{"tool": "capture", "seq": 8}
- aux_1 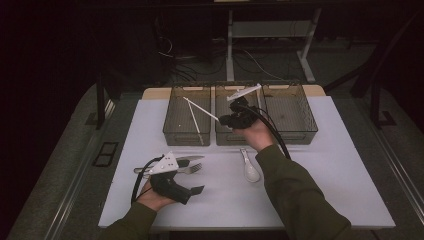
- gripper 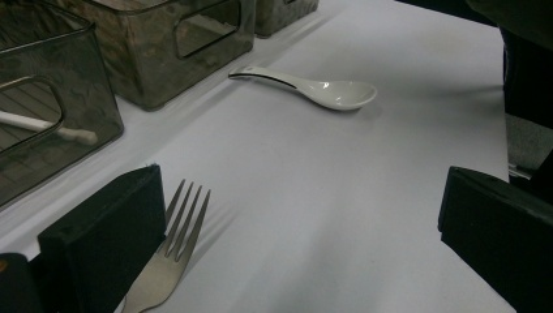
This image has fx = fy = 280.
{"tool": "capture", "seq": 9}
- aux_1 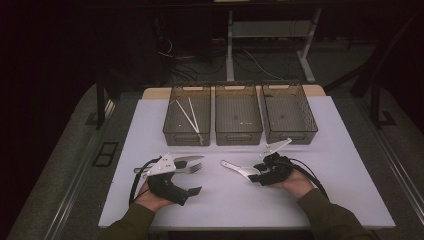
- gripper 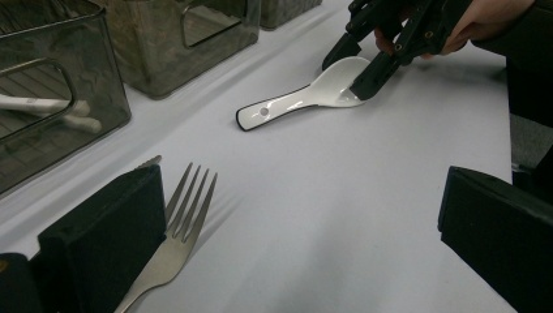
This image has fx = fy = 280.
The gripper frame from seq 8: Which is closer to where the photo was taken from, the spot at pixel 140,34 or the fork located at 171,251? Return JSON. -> {"estimate": "fork located at 171,251"}
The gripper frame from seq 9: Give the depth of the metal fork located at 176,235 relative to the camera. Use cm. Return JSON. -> {"estimate_cm": 15.2}
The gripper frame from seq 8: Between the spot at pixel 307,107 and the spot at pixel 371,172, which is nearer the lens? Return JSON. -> {"estimate": "spot at pixel 371,172"}
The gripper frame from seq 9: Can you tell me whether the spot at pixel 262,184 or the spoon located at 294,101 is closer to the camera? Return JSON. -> {"estimate": "spot at pixel 262,184"}
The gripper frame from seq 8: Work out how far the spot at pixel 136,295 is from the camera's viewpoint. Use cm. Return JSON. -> {"estimate_cm": 13.3}
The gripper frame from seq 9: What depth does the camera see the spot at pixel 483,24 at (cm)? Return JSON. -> {"estimate_cm": 25.3}
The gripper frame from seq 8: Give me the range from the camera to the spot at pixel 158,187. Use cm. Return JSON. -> {"estimate_cm": 7.9}
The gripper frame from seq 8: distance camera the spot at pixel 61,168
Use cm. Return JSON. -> {"estimate_cm": 17.4}
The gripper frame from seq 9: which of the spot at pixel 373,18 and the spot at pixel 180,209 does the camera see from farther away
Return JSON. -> {"estimate": "spot at pixel 373,18"}
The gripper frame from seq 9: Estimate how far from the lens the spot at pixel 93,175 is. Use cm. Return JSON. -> {"estimate_cm": 17.2}
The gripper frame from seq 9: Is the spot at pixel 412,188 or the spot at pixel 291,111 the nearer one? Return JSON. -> {"estimate": "spot at pixel 412,188"}
